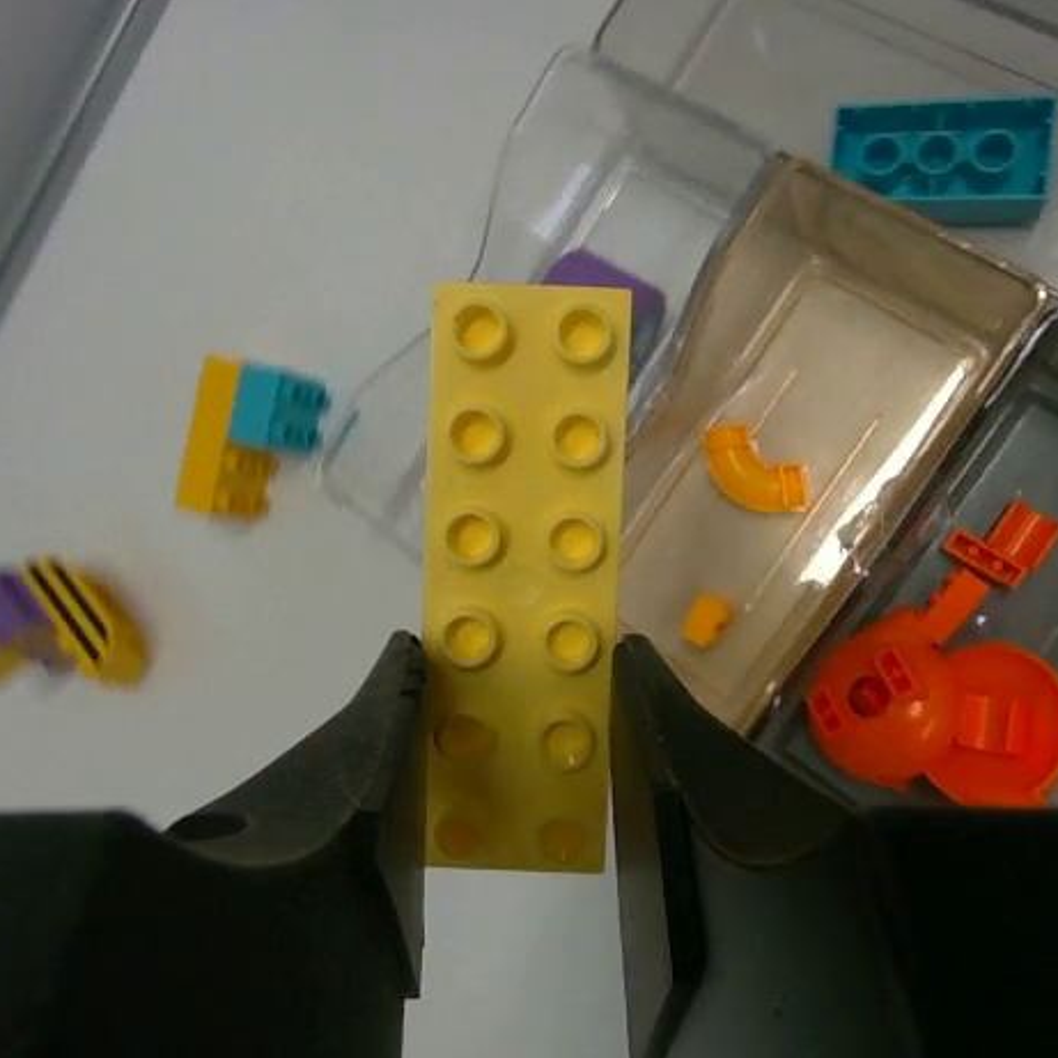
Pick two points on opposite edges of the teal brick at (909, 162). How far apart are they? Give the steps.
True size: about 6.3 cm
Edge pixels: (831, 162), (1049, 162)
Size in pixels = 1049 - 831 = 218 px
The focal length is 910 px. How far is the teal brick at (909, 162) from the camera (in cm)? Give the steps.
Depth = focal length * true size / size in pixels = 910 * 6.3 / 218 = 26.3 cm
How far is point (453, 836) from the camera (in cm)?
13.4
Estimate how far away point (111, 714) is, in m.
0.405
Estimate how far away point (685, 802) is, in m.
0.080
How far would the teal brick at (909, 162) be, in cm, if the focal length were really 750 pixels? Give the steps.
Depth = focal length * true size / size in pixels = 750 * 6.3 / 218 = 21.7 cm
